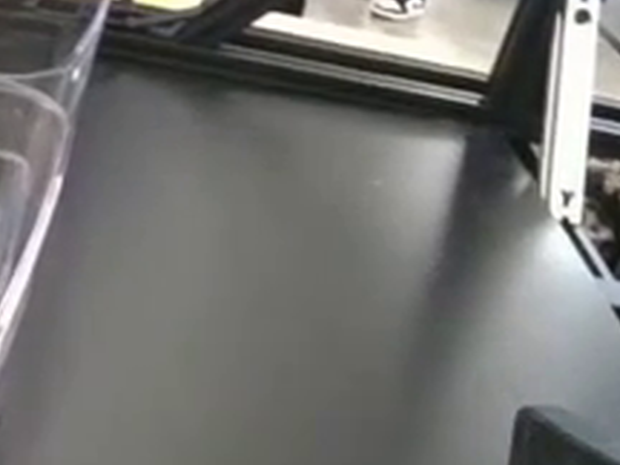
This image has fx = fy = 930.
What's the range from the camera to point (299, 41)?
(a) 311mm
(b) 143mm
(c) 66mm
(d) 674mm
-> (d) 674mm
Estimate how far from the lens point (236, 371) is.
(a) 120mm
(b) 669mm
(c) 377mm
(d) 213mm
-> (c) 377mm
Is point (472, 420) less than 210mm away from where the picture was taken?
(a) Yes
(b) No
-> (b) No
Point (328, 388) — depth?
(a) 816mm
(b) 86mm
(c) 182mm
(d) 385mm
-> (d) 385mm
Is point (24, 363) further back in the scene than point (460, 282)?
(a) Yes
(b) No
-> (b) No
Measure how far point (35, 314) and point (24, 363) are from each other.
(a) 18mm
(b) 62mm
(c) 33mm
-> (c) 33mm
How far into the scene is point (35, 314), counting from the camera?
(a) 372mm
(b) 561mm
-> (a) 372mm
